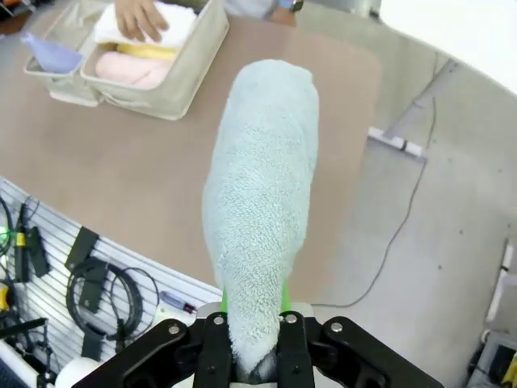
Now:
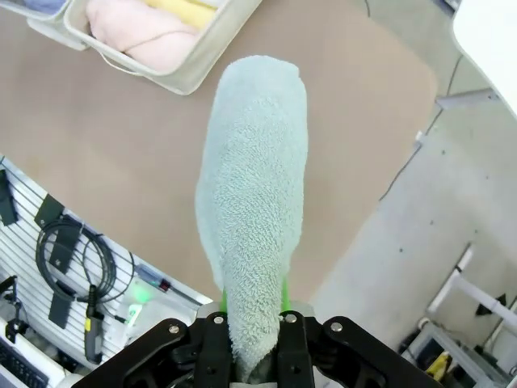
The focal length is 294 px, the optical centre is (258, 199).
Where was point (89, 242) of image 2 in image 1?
[115, 279]
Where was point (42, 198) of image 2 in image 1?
[71, 245]
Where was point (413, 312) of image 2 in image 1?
[472, 329]
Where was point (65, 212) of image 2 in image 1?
[92, 254]
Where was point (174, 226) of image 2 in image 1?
[182, 225]
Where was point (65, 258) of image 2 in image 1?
[94, 298]
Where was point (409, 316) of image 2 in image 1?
[469, 334]
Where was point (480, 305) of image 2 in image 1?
out of view
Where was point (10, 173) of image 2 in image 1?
[42, 229]
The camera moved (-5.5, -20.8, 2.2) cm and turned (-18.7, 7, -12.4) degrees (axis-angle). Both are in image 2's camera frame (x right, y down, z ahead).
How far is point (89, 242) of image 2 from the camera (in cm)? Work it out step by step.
Match in image 1: (115, 279)
Lens distortion: too large to triangulate
Depth ~ 61.8 cm
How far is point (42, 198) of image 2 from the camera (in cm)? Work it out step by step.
Match in image 1: (71, 245)
Lens distortion: too large to triangulate
Depth ~ 59.5 cm
